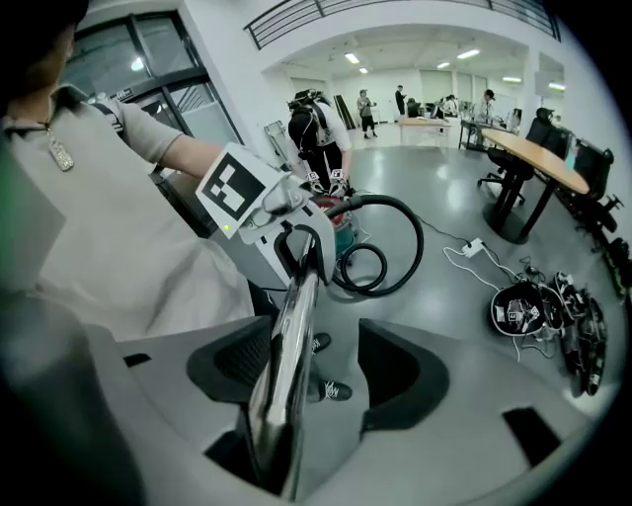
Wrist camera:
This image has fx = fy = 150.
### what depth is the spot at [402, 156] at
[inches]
86.3

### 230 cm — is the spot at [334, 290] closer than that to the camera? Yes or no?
Yes

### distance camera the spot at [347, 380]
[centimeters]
65.8

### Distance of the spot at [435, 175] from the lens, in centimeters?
157.0

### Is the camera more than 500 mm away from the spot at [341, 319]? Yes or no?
Yes

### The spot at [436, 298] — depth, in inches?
30.2

